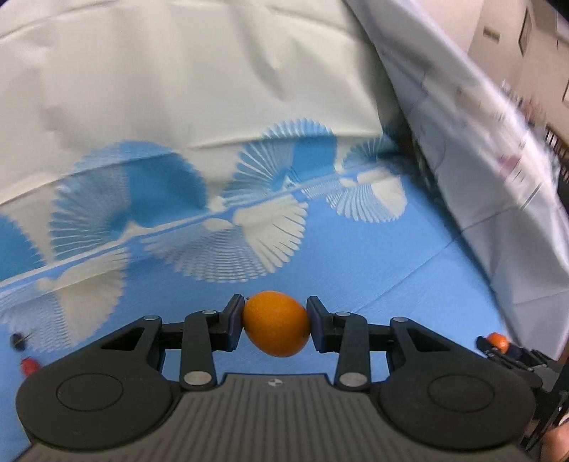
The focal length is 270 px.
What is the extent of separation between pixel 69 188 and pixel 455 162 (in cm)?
68.4

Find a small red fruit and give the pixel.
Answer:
(28, 366)

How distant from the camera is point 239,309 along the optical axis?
0.398ft

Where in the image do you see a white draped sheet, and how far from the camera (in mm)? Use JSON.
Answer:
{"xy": [480, 178], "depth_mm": 412}

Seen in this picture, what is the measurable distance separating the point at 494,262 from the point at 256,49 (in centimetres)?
57.6

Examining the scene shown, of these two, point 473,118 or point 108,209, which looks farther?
point 473,118

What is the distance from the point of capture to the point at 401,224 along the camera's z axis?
463mm

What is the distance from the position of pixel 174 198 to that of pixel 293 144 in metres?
0.216

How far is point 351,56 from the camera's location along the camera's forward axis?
0.371 metres

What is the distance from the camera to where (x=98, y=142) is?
0.252 metres

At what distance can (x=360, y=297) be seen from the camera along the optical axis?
13.92 inches

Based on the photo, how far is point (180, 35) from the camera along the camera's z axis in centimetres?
23.3

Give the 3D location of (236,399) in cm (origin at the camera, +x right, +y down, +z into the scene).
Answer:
(-0.9, 3.7, 5.2)

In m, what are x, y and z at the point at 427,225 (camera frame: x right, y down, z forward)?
(0.306, -0.023, 0.477)

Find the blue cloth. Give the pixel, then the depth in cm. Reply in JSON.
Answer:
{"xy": [356, 277], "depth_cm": 37.3}

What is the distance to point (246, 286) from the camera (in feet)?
1.102

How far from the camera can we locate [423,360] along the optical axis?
6.2 cm

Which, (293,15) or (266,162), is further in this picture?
(266,162)

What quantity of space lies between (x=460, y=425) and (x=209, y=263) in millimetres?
338

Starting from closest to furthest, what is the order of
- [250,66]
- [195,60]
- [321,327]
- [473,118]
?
[321,327] → [195,60] → [250,66] → [473,118]

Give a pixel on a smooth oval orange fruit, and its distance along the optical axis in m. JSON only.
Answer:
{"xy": [276, 323], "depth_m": 0.114}
